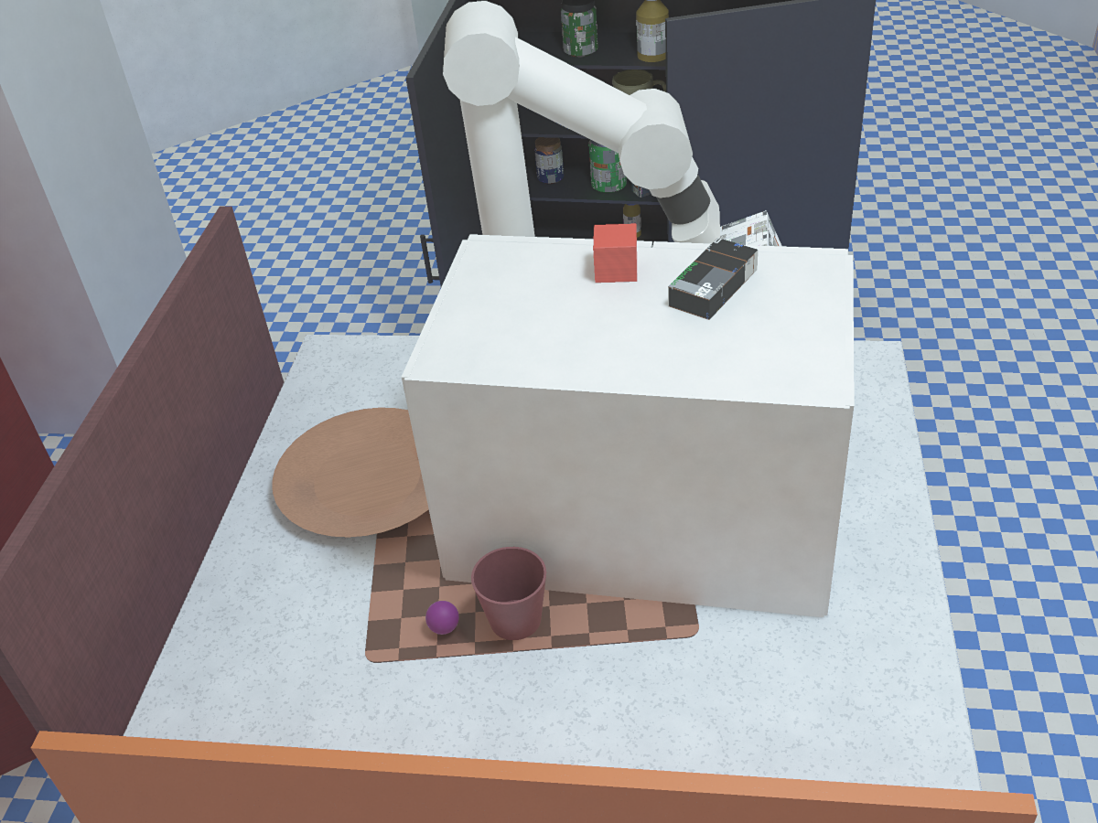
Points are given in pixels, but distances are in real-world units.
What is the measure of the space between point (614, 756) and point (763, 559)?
277 millimetres

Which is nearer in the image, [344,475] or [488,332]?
[488,332]

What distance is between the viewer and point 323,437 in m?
1.646

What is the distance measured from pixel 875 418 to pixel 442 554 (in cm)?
64.2

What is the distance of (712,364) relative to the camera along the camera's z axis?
3.969ft

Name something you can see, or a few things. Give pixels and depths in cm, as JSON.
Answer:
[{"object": "cube", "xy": [615, 253], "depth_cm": 131.0}, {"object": "ball", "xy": [442, 617], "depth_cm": 135.3}]

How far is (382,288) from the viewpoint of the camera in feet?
9.963

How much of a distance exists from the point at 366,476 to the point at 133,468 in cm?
30.6

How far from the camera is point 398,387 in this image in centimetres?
174.5

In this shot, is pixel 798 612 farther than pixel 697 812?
Yes

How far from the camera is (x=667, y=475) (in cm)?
124.9

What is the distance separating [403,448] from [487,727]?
48.2cm

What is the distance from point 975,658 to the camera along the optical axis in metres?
2.019

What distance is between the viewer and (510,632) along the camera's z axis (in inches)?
53.12

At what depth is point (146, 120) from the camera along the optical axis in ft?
12.015

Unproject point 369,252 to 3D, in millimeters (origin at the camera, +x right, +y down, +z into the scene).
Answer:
(-496, -438, 3174)

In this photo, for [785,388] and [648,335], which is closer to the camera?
[785,388]

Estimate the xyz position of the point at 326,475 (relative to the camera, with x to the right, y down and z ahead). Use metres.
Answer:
(-0.310, 0.089, 1.601)
